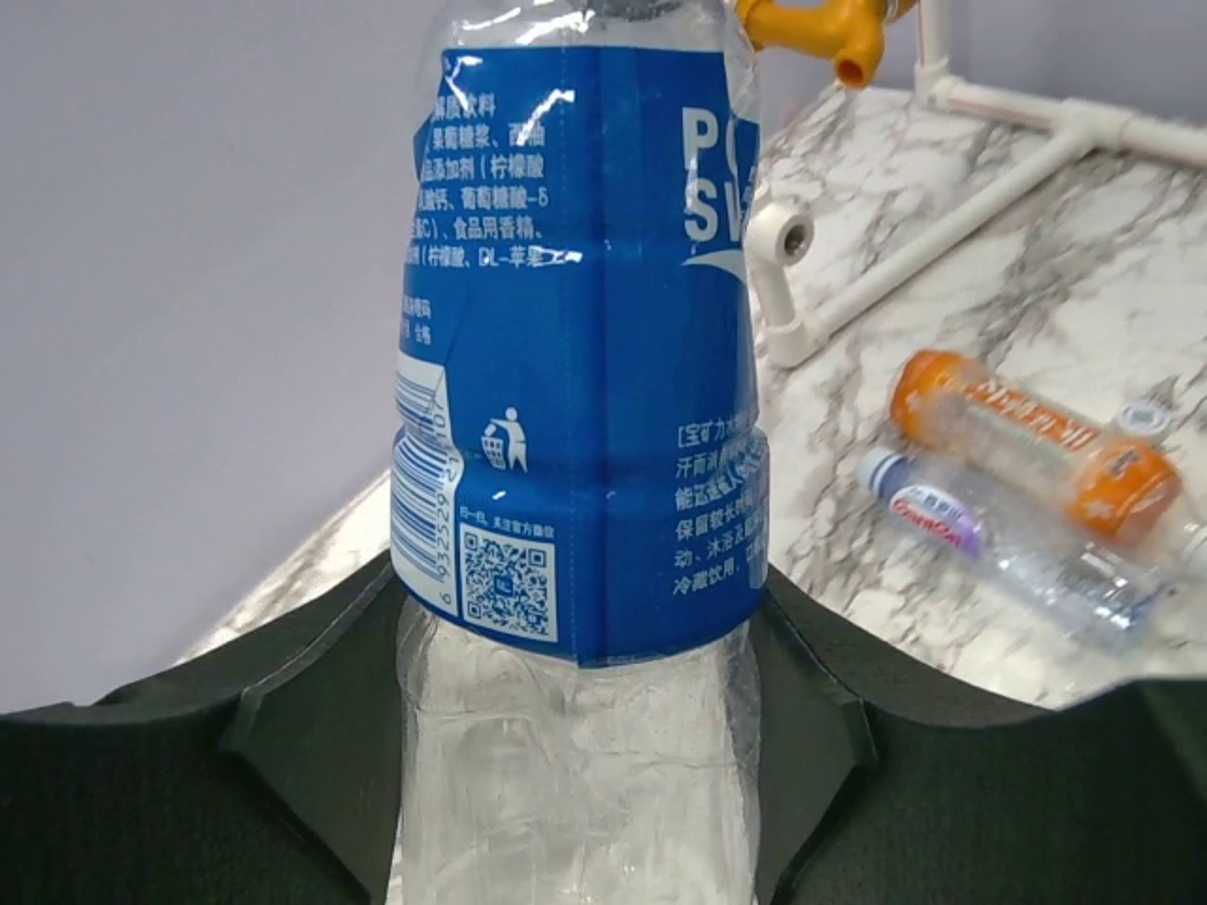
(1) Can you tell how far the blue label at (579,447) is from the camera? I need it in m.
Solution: 0.083 m.
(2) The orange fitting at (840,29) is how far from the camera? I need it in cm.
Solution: 35.7 cm.
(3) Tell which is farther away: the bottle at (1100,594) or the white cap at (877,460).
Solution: The white cap.
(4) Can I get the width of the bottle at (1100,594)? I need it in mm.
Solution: 54 mm.
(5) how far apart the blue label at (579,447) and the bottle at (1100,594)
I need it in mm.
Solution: 465 mm.
